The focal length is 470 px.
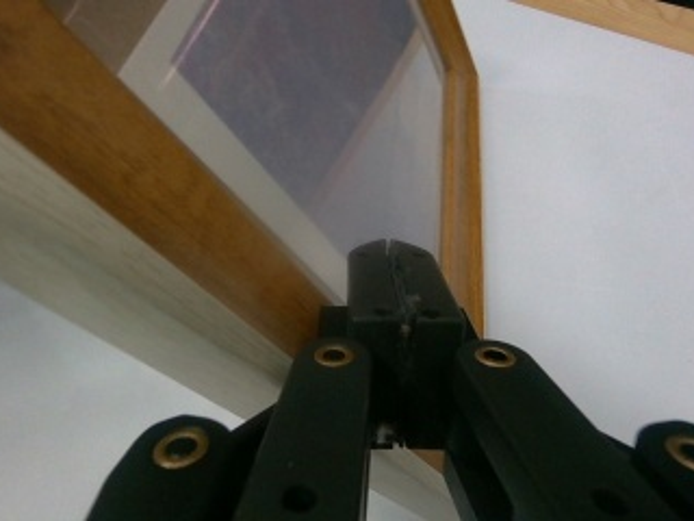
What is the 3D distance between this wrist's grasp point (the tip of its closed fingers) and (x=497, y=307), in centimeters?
11.3

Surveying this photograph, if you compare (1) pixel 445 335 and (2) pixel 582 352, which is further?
(2) pixel 582 352

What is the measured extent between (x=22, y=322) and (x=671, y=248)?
0.309 metres

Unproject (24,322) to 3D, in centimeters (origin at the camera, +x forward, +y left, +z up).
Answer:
(22.7, 15.8, -3.0)

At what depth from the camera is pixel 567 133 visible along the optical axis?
0.269 meters

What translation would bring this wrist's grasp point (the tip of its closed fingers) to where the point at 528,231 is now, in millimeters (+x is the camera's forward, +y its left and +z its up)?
(118, -81, 21)

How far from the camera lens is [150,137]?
6.4 cm

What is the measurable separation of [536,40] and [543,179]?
13.9 centimetres

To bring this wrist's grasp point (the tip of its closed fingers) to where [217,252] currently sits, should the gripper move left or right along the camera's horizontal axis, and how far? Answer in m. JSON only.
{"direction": "left", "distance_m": 0.027}

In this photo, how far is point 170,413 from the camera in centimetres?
19.2

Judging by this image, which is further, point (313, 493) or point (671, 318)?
point (671, 318)

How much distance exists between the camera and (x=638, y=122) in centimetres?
26.9

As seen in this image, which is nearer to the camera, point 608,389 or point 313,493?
point 313,493

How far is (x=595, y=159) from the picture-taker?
25.5 centimetres

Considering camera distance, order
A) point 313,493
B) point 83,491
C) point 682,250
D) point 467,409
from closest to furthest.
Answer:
1. point 313,493
2. point 467,409
3. point 83,491
4. point 682,250

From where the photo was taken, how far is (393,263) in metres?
0.107

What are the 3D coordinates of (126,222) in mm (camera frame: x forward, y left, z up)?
(61, 29, 5)

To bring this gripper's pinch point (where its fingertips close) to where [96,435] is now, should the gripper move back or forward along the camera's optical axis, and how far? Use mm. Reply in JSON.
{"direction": "forward", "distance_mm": 77}

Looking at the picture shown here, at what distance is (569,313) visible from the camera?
0.664ft

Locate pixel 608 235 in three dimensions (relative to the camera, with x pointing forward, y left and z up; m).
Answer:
(0.224, -0.124, 0.012)

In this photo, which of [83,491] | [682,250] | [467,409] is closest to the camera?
[467,409]

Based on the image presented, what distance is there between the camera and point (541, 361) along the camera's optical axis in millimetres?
191

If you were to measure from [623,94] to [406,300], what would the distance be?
275 millimetres

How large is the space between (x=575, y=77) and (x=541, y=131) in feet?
0.198

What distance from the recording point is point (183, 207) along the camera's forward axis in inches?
2.68

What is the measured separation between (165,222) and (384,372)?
43 mm

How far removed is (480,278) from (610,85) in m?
0.176
